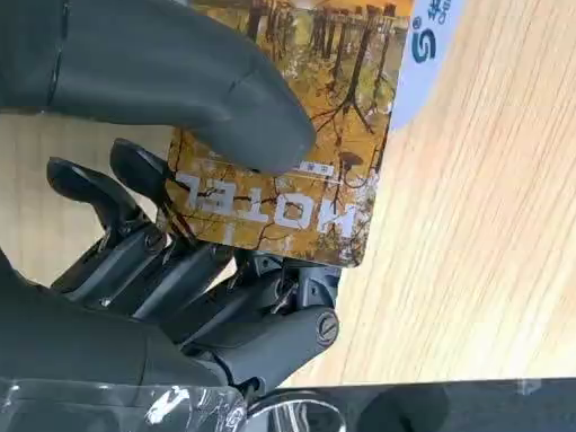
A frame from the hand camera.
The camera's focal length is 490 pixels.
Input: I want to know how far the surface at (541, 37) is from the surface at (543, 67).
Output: 1.1 centimetres
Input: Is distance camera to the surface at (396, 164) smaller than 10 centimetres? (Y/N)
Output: N
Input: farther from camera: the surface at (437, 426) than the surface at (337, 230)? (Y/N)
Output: Y
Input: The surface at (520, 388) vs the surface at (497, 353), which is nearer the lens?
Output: the surface at (497, 353)
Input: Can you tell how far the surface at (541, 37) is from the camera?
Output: 18.0 centimetres
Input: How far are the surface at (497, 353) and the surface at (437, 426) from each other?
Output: 141.3 centimetres
